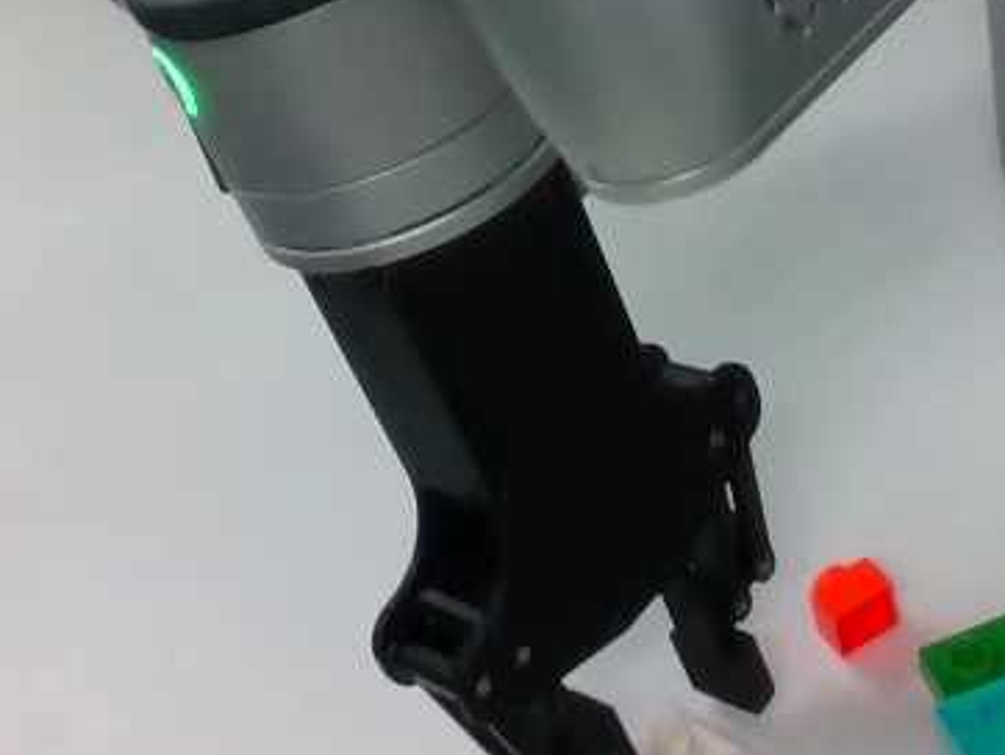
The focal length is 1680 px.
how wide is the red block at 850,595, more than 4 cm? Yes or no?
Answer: No.
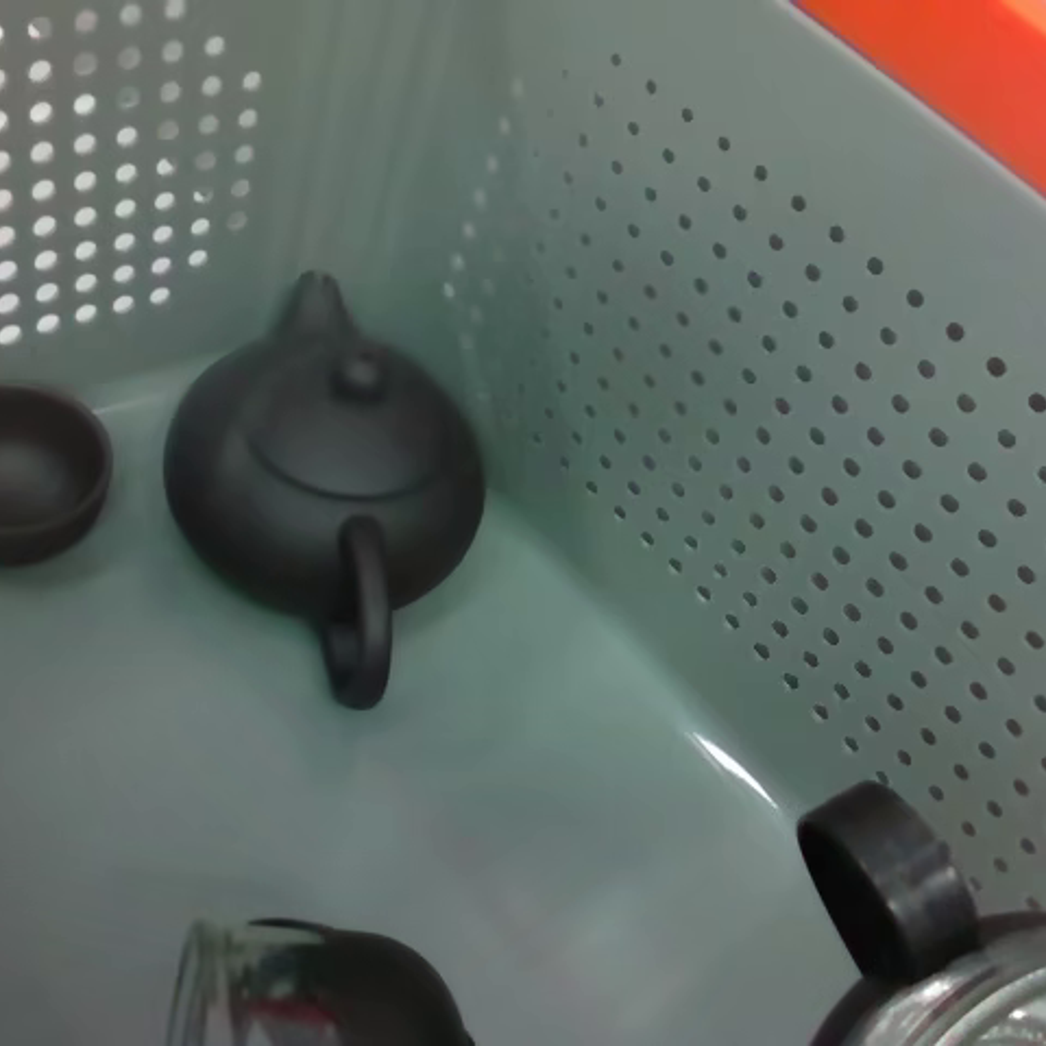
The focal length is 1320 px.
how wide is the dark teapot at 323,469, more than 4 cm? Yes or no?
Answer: Yes.
